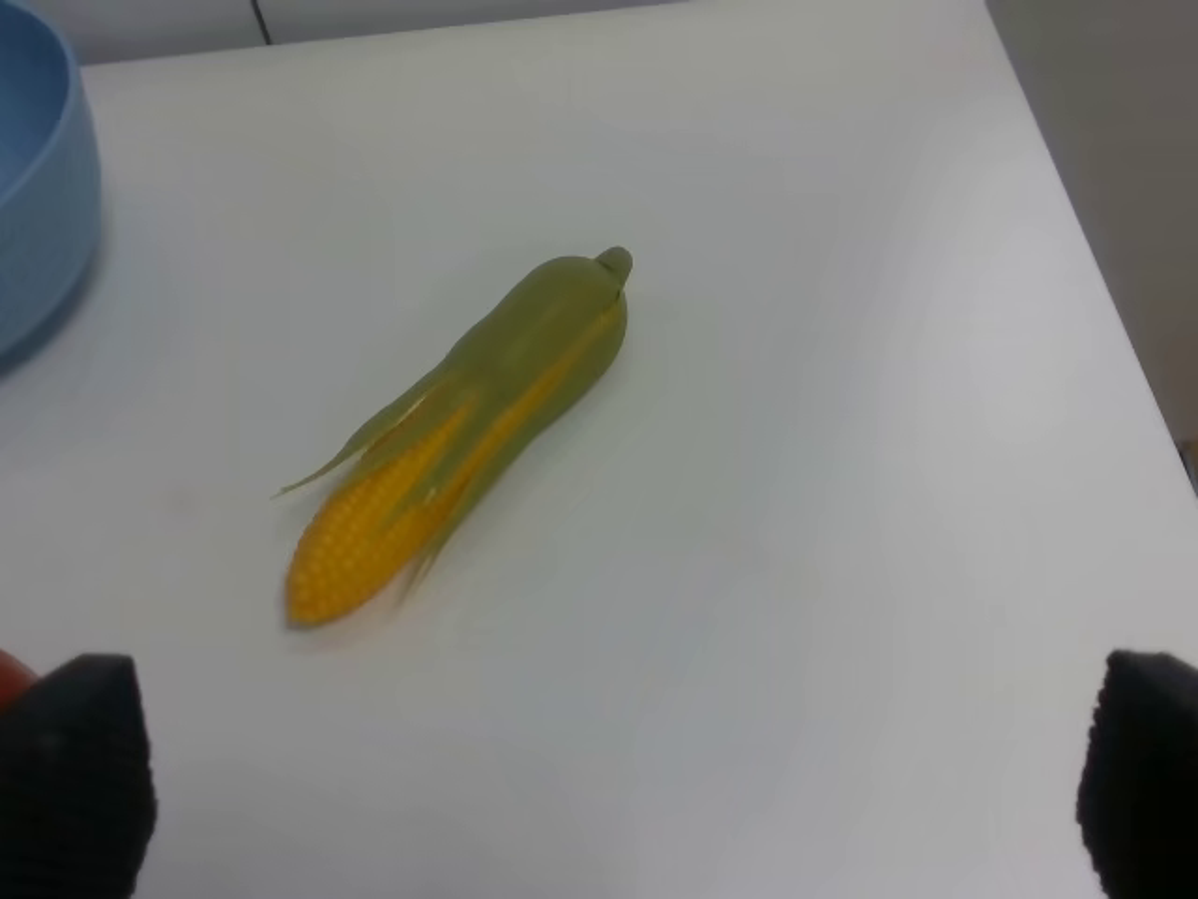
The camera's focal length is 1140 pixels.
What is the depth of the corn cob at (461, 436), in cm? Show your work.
Real size ≈ 17.3 cm
Edge pixels: (285, 591), (624, 293)
Size in the image = √((624 - 285)² + (591 - 293)²) = 451 px
Depth = focal length × real size / size in the image = 1140 × 17.3 / 451 = 43.7 cm
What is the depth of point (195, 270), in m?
0.535
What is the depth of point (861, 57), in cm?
59.5
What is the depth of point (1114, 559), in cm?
40.4
